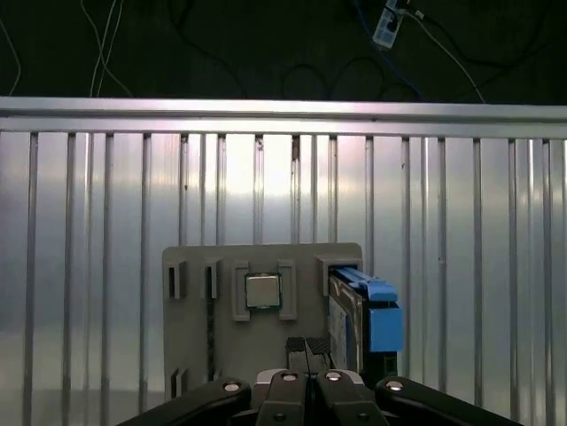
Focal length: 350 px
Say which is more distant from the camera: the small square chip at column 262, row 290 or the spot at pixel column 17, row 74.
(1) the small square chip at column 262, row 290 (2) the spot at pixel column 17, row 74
2
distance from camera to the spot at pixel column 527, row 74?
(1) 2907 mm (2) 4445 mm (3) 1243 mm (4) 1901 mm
3
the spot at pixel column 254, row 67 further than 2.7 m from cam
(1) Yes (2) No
2
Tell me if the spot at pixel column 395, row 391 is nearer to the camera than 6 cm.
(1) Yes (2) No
2
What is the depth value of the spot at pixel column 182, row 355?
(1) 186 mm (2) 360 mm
2
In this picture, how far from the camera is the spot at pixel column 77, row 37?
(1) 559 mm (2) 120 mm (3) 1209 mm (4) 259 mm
3
